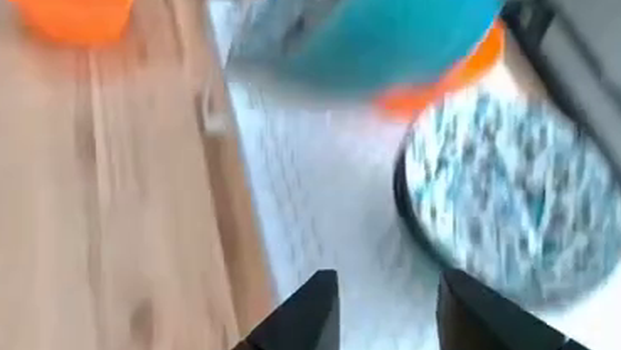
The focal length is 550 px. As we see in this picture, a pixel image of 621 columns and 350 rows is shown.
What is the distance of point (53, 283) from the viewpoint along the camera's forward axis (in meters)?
0.403

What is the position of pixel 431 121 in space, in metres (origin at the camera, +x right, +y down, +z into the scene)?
(0.063, -0.027, 0.279)

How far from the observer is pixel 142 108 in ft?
1.685

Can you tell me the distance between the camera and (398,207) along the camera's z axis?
258 millimetres

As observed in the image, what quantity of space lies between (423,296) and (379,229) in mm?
47

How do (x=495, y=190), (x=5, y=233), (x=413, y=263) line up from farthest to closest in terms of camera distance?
1. (x=5, y=233)
2. (x=413, y=263)
3. (x=495, y=190)

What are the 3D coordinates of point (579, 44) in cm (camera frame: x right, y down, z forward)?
(114.3, -55.3, 223.8)

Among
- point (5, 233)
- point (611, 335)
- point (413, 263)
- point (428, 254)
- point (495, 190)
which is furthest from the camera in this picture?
point (611, 335)

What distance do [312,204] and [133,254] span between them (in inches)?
7.21

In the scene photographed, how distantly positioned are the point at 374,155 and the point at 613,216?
146 mm

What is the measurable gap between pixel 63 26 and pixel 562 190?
17.87 inches

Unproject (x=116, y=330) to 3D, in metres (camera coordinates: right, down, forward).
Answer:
(-0.138, 0.112, 0.390)

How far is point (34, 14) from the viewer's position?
50.8 cm

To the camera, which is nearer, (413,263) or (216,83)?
(413,263)

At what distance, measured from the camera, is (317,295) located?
90 mm

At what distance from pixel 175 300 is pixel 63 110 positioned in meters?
0.212

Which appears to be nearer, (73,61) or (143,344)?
(143,344)

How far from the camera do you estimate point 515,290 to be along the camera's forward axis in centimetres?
24.1

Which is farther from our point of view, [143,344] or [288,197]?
[143,344]

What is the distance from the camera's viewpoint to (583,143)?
27.8 cm

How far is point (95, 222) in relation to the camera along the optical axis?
1.436ft

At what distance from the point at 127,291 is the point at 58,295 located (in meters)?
0.047

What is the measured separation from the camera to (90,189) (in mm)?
454
